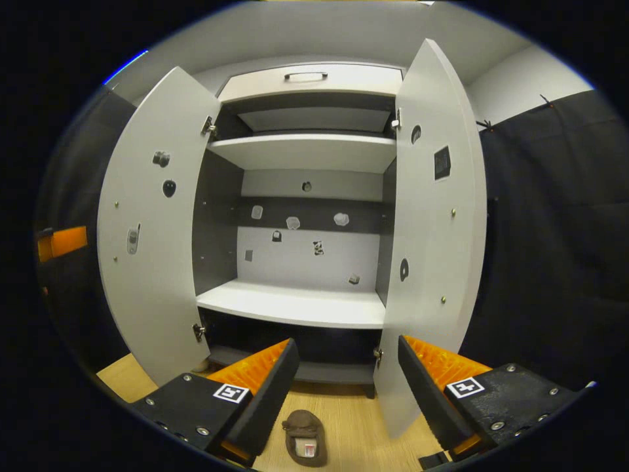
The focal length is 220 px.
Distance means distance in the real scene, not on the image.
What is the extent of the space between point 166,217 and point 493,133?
5.188 feet

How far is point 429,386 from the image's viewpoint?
0.218 feet

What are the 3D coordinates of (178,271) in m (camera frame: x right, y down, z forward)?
(-0.311, 0.087, 0.394)

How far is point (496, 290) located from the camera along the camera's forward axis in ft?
2.27

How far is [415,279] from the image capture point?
0.851 feet

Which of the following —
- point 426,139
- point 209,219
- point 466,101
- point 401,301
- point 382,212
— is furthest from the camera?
point 382,212

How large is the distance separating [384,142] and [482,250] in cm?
39.1

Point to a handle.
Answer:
(305, 76)

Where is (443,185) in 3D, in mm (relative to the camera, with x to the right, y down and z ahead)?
(139, -64, 191)

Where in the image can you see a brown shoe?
(304, 435)

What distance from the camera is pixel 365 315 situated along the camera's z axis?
0.45m

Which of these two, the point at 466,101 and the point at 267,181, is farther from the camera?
the point at 267,181

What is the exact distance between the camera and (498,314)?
64.0cm

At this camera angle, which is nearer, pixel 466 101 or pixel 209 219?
pixel 466 101

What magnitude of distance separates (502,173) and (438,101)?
1026mm

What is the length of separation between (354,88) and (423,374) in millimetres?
617

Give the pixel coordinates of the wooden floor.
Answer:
(352, 443)

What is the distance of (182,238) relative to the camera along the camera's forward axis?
0.41 meters

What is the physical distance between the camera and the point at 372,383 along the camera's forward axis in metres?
0.39

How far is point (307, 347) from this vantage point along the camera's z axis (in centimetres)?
56.4
